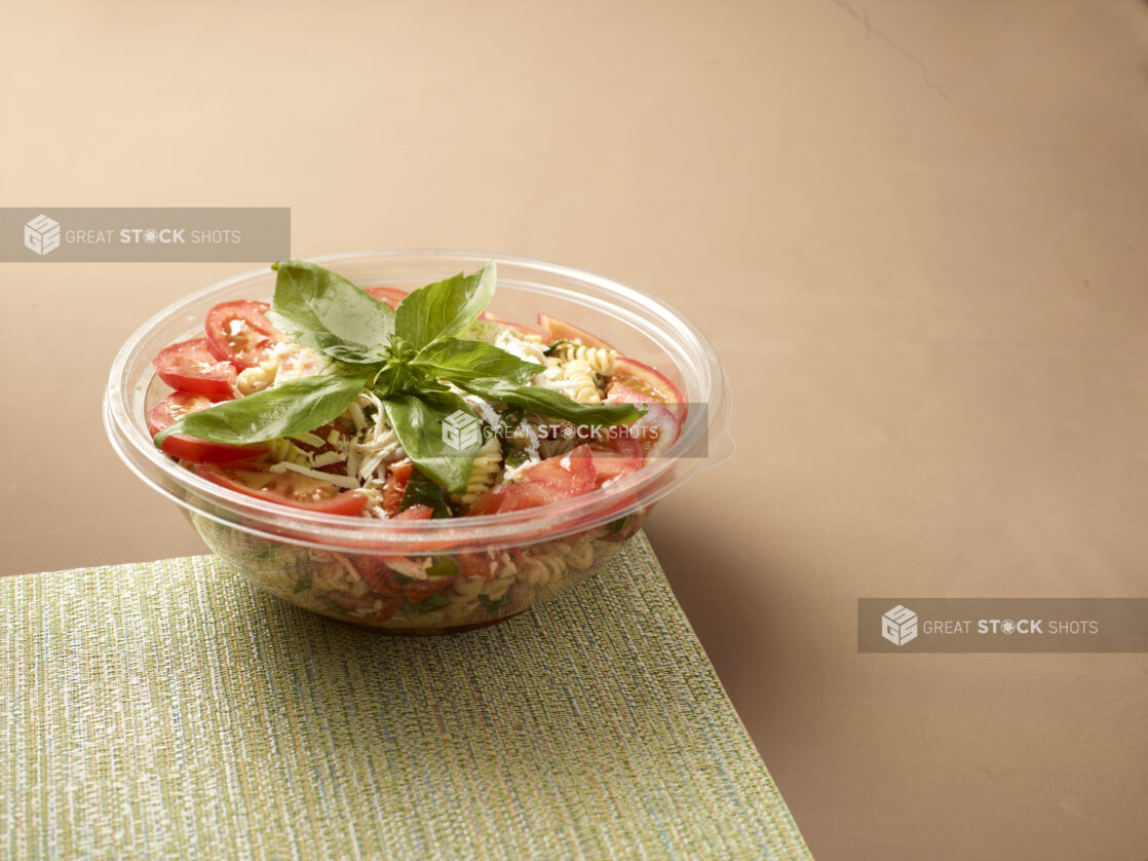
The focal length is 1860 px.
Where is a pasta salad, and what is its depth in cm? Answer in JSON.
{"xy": [406, 403], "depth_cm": 56.3}
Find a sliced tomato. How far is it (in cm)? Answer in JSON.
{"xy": [284, 489], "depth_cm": 55.2}
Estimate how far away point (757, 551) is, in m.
0.66
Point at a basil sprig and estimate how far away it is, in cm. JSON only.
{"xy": [389, 368], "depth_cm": 57.2}
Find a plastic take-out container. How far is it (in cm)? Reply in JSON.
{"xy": [434, 550], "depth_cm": 53.0}
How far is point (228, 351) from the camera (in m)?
0.60
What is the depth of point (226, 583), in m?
0.60
